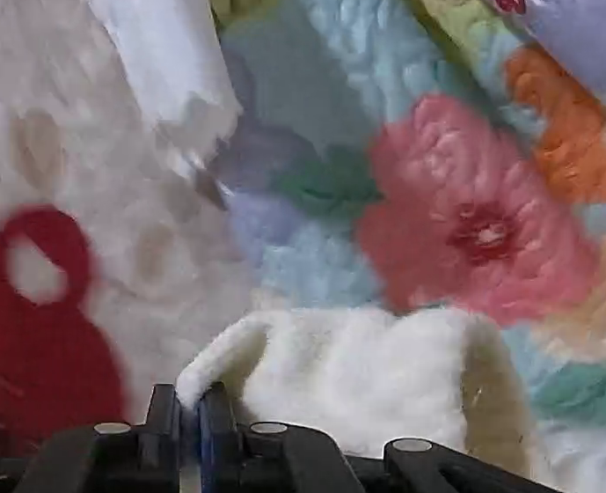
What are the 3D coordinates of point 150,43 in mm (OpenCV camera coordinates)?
(-74, -102, 307)

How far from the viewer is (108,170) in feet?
1.289

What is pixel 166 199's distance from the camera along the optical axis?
40.8 centimetres

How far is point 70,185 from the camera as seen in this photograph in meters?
0.387

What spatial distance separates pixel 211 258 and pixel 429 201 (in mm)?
146

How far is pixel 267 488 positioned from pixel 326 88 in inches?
11.97

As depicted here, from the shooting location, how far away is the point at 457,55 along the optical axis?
39.3 cm

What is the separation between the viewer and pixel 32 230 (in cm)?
38.2

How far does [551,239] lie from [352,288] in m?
0.132

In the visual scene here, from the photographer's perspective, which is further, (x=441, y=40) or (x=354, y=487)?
(x=441, y=40)

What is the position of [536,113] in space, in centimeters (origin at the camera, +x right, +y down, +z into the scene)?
(15.4, -8.5, 40.0)

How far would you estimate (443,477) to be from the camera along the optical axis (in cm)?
8.4

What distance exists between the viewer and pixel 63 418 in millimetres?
397

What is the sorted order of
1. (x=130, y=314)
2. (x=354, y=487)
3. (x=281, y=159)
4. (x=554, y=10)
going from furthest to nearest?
(x=130, y=314) > (x=281, y=159) > (x=554, y=10) > (x=354, y=487)

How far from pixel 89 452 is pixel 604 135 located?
378 millimetres

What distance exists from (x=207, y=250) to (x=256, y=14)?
0.156m

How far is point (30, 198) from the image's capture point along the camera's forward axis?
1.240 ft

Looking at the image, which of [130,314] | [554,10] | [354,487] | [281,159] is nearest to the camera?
[354,487]

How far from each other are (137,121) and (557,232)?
27.3 cm

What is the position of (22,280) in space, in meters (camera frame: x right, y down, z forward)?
(-0.176, 0.022, 0.382)

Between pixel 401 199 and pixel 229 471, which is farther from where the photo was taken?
pixel 401 199

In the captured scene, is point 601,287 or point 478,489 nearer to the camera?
point 478,489

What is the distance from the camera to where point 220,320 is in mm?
437
